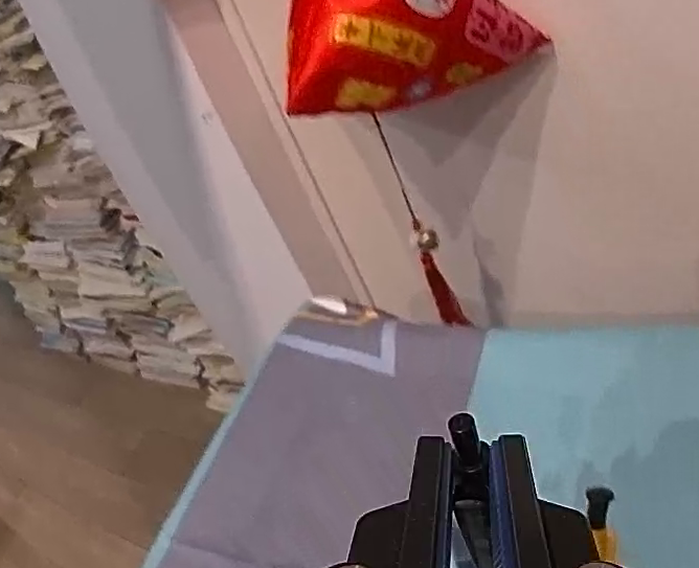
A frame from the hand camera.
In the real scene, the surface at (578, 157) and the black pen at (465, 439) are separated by 47.4 centimeters, point to point.
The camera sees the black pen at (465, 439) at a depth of 12.0 centimeters.
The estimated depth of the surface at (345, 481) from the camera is 37.6 centimeters.
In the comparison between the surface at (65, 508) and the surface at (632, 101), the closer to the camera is the surface at (632, 101).
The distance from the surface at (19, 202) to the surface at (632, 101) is 116.0 centimeters.
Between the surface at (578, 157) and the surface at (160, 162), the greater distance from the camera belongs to the surface at (160, 162).
